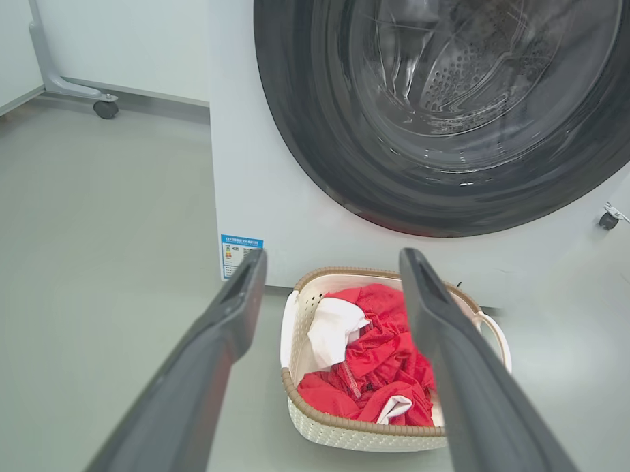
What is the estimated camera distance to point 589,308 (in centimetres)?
78.4

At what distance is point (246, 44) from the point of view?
0.392 m

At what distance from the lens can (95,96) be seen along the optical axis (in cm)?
117.2

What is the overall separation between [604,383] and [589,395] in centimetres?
6.7

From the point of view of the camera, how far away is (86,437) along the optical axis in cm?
42.4

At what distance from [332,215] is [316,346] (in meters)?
0.203

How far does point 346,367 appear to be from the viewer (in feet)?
1.548

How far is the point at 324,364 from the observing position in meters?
0.471

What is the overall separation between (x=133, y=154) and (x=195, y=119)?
1.097ft

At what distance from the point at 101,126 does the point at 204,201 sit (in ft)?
1.775

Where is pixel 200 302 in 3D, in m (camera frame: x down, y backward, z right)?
(0.127, -0.634, -0.216)

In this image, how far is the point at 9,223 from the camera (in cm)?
71.2

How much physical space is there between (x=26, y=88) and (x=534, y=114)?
4.781 ft

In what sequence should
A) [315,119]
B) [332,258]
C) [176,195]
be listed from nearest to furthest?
[315,119] < [332,258] < [176,195]

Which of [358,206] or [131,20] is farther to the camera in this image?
[131,20]

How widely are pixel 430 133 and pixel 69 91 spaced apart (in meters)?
1.295

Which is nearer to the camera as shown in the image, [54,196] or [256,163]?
[256,163]

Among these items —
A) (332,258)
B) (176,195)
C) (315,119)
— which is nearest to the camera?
(315,119)

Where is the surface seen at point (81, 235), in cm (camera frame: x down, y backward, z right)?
(-0.1, -72.2, -49.6)

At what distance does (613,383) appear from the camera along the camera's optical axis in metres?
0.620

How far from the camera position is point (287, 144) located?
44.2 cm

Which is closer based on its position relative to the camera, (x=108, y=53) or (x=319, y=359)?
(x=319, y=359)

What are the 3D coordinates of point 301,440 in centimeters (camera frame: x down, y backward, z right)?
(29.8, -47.0, -2.0)
